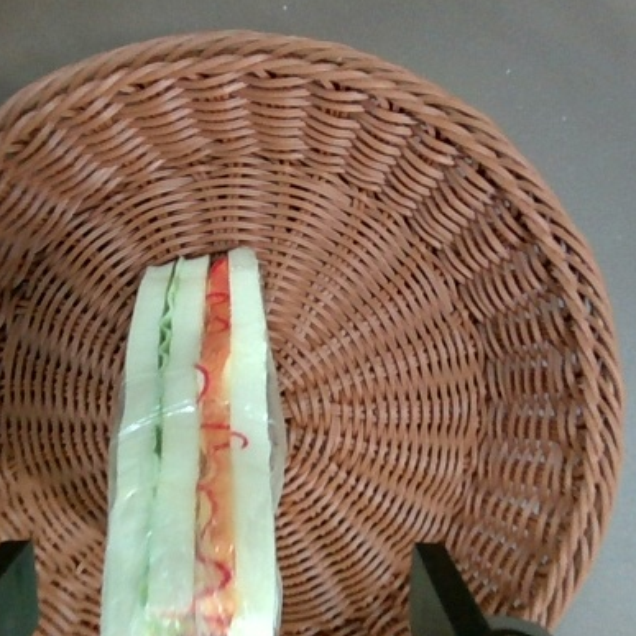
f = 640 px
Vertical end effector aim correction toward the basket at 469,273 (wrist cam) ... up
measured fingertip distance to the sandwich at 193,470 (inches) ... 1.4
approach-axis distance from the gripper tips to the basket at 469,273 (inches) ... 4.7
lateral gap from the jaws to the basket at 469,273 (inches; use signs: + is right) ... 3.7
